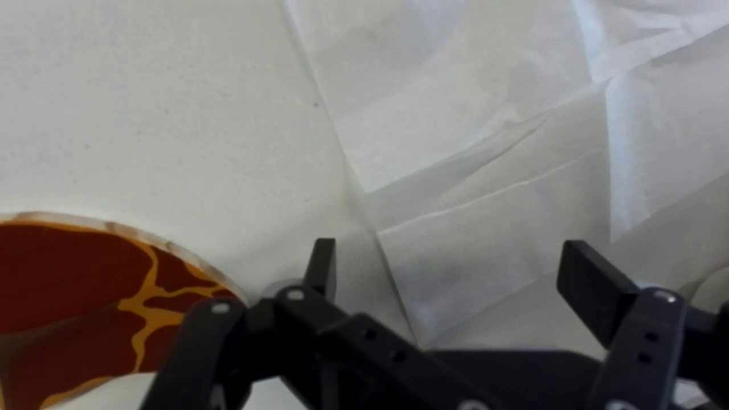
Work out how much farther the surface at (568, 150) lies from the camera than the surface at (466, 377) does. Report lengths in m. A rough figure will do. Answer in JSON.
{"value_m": 0.11}
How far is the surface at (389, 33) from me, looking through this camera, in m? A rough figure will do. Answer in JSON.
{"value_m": 0.16}
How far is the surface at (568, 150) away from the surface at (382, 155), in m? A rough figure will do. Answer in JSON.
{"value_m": 0.09}
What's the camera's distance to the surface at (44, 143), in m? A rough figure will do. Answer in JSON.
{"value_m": 0.13}
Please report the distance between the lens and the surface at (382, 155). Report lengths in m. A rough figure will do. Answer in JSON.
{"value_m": 0.17}
